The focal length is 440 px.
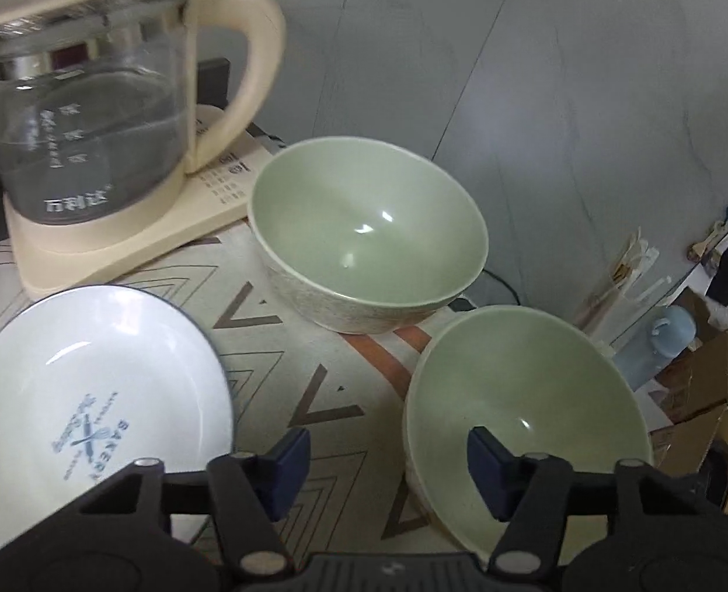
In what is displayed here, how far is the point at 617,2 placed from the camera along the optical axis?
20.15 inches

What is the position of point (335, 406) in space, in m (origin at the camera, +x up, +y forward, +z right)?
(-0.065, 0.250, -0.017)

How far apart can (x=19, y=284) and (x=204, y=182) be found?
16.6 centimetres

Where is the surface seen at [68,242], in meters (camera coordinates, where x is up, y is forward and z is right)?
(0.039, 0.238, -0.197)

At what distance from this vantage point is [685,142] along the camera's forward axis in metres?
0.545

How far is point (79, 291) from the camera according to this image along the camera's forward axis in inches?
8.82

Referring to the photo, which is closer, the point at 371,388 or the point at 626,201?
the point at 371,388

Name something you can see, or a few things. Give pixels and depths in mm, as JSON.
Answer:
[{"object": "kettle", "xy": [97, 118], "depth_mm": 189}, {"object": "patterned mat", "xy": [302, 387], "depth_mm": 254}]

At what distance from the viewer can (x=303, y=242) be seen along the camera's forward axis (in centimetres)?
31.0

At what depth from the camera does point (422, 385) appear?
0.664ft

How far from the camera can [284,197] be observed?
282 mm

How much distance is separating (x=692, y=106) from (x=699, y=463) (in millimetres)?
622

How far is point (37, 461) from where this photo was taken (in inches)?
7.23

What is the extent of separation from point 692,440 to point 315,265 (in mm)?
823

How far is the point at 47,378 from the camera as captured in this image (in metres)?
0.208

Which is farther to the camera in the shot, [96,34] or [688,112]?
[688,112]

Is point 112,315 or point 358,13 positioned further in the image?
point 358,13

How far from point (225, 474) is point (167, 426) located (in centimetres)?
15.9
